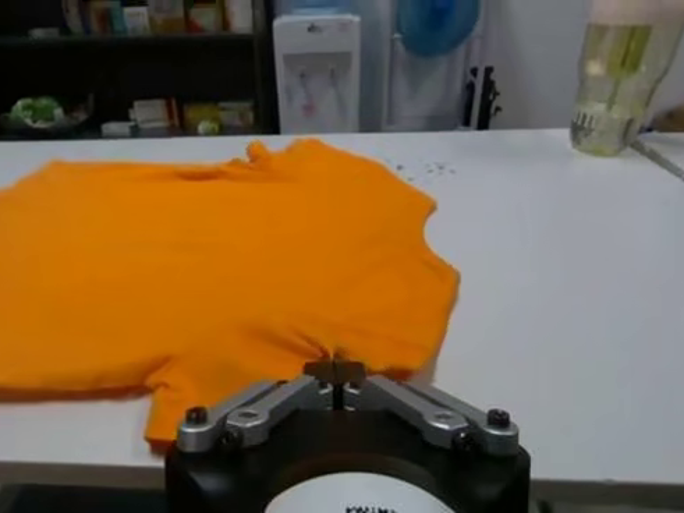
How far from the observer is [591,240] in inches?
18.34

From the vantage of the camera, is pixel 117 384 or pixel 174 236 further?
pixel 174 236

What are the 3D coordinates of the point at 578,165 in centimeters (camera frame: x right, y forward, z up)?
(31.2, 62.6, 12.1)

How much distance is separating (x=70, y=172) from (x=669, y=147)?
33.36 inches

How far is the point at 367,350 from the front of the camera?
1.052 feet

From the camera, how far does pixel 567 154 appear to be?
0.661 metres

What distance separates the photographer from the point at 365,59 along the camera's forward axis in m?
1.891

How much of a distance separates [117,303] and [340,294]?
191 millimetres

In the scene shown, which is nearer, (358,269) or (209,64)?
(358,269)

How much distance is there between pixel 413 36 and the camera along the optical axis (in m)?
1.554

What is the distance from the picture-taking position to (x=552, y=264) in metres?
0.430

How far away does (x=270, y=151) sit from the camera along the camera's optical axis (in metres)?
0.687

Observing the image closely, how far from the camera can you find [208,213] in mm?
515

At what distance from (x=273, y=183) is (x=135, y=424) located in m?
0.368

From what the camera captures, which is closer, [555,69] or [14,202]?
[14,202]

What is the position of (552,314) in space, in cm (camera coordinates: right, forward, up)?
(16.5, 37.0, -4.6)

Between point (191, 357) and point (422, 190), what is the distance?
361mm

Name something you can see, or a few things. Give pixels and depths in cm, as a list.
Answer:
- puckered fabric (180,265): 42.7 cm
